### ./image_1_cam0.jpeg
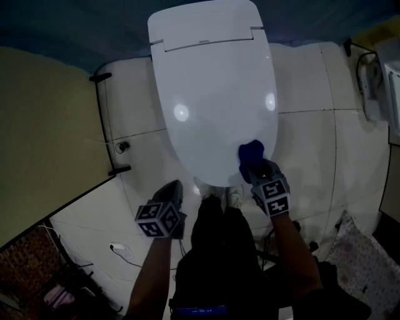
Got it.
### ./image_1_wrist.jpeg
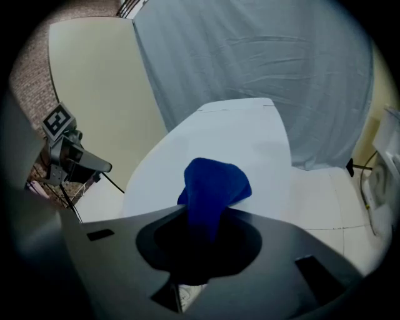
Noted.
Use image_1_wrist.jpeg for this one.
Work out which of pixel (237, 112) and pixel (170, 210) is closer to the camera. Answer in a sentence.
Pixel (170, 210) is nearer the lens.
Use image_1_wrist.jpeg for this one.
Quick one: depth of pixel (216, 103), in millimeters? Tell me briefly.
Maybe 519 millimetres.
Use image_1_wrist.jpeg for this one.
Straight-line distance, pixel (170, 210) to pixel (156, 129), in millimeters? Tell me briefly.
Around 1039 millimetres.
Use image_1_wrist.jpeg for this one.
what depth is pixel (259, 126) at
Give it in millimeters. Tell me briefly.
About 245 millimetres from the camera.
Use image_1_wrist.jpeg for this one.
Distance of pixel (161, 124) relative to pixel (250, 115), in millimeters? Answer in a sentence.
It comes to 961 millimetres.
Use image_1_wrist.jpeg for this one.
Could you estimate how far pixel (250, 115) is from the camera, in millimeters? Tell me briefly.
Looks like 303 millimetres.
